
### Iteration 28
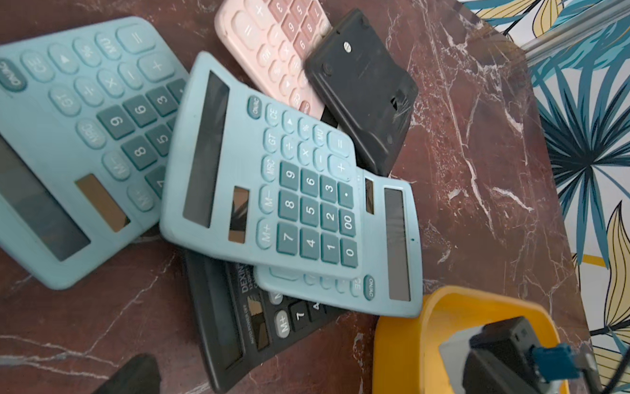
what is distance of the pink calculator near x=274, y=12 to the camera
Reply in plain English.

The depth of the pink calculator near x=274, y=12 is 242 millimeters.

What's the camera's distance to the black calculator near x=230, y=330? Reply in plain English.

The distance from the camera to the black calculator near x=230, y=330 is 201 millimeters.

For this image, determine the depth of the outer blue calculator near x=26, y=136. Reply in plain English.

Along the camera's viewing axis, the outer blue calculator near x=26, y=136 is 163 millimeters out.

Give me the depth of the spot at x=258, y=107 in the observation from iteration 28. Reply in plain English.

Seen from the camera, the spot at x=258, y=107 in the observation from iteration 28 lies at a depth of 228 millimeters.

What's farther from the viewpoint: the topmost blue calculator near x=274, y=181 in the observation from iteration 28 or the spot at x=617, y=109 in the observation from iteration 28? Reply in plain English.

Depth comparison of the topmost blue calculator near x=274, y=181 in the observation from iteration 28 and the spot at x=617, y=109 in the observation from iteration 28: the farther is the spot at x=617, y=109 in the observation from iteration 28.


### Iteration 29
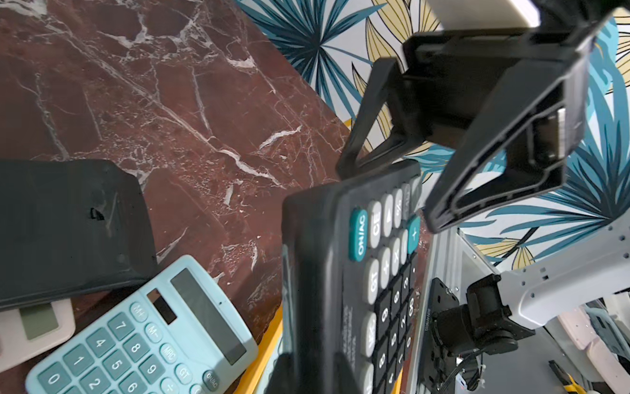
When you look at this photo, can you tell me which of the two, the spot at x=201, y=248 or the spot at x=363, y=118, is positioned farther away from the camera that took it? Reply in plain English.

Of the two, the spot at x=201, y=248 and the spot at x=363, y=118, the farther is the spot at x=201, y=248.


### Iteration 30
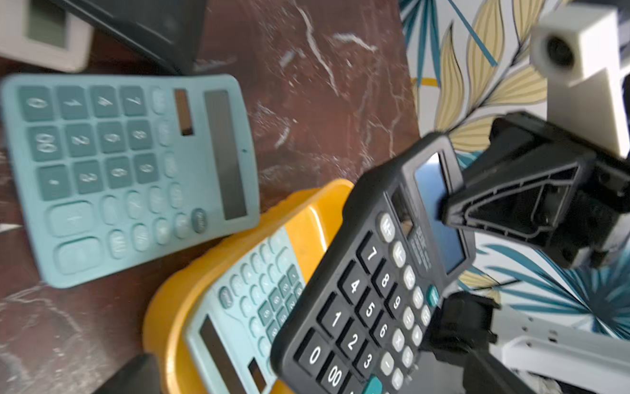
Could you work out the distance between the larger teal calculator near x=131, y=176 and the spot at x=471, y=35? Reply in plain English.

The larger teal calculator near x=131, y=176 and the spot at x=471, y=35 sit about 645 millimeters from each other.

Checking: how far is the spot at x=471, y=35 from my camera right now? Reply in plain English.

The camera is separated from the spot at x=471, y=35 by 610 millimeters.

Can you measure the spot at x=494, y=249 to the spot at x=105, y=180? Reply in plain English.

The spot at x=494, y=249 and the spot at x=105, y=180 sit about 771 millimeters from each other.

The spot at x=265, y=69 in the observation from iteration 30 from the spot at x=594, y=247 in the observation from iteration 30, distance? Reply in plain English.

In the real scene, the spot at x=265, y=69 in the observation from iteration 30 and the spot at x=594, y=247 in the observation from iteration 30 are separated by 307 millimeters, point to point.

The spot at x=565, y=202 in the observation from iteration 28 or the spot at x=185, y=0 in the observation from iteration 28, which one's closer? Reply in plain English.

Of the spot at x=185, y=0 in the observation from iteration 28 and the spot at x=565, y=202 in the observation from iteration 28, the camera is closer to the spot at x=185, y=0 in the observation from iteration 28.

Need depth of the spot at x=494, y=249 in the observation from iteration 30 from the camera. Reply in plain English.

The camera depth at the spot at x=494, y=249 in the observation from iteration 30 is 738 millimeters.

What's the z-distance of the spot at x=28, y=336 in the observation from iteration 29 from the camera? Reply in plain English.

Measured from the camera, the spot at x=28, y=336 in the observation from iteration 29 is 239 millimeters away.

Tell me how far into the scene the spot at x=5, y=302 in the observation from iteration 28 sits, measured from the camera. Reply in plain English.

The camera is separated from the spot at x=5, y=302 in the observation from iteration 28 by 168 millimeters.

